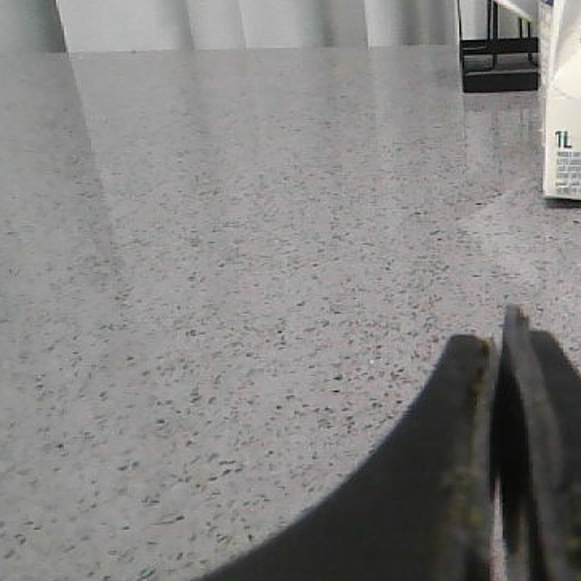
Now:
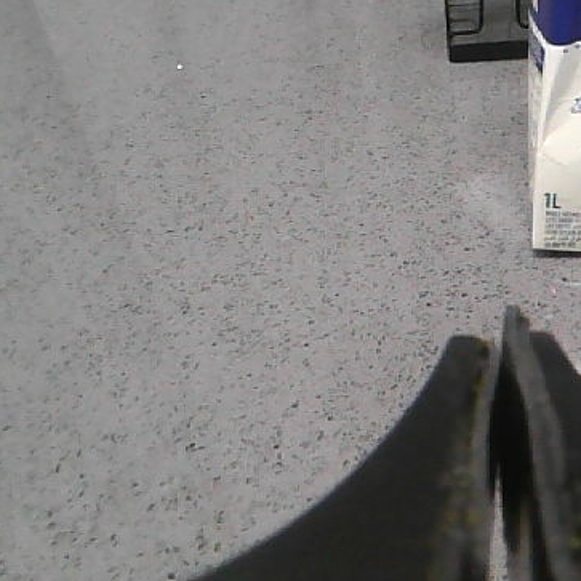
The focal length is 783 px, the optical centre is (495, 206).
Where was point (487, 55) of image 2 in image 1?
[499, 85]
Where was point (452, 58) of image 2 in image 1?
[465, 90]
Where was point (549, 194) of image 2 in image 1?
[561, 132]
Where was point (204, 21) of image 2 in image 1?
[232, 73]
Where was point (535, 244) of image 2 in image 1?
[547, 192]
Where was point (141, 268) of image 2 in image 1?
[154, 221]
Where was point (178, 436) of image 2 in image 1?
[178, 329]
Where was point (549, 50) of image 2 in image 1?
out of view
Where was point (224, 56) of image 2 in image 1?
[250, 93]
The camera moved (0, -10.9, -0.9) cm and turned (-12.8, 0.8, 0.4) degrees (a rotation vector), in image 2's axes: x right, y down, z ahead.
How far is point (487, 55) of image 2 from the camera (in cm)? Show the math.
Match in image 1: (499, 85)
Lens distortion: small
With the camera's turn undone = (499, 85) rotated by (12.8, -0.8, -0.4) degrees = (486, -104)
Shift in y = -104 − 55 = -159 px
Pixels from centre = -104 − 206 = -310 px
Depth = (focal length × move down − pixels from centre × move ahead) ÷ shift = (783 × (-10.9) − (-310) × (-0.9)) ÷ (-159) = (-8534.7 − 279) ÷ (-159) = -8813.7 ÷ (-159) = 55.4 cm
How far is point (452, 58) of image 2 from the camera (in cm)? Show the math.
Match in image 1: (465, 90)
Lens distortion: small
With the camera's turn undone = (465, 90) rotated by (12.8, -0.8, -0.4) degrees = (450, -98)
Shift in y = -98 − 58 = -156 px
Pixels from centre = -98 − 206 = -304 px
Depth = (focal length × move down − pixels from centre × move ahead) ÷ shift = (783 × (-10.9) − (-304) × (-0.9)) ÷ (-156) = (-8534.7 − 273.6) ÷ (-156) = -8808.3 ÷ (-156) = 56.5 cm
